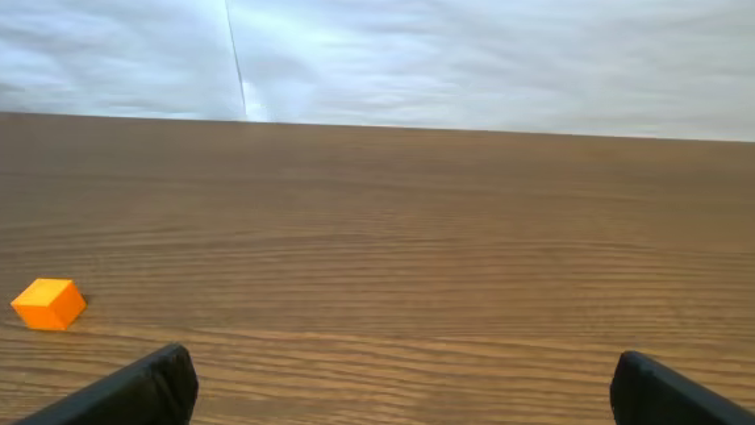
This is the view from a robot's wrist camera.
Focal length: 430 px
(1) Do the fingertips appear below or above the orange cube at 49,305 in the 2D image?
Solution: below
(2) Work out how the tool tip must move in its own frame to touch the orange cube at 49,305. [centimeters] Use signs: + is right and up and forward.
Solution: [-25.1, -10.9, 16.4]
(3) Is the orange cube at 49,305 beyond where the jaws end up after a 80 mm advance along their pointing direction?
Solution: yes
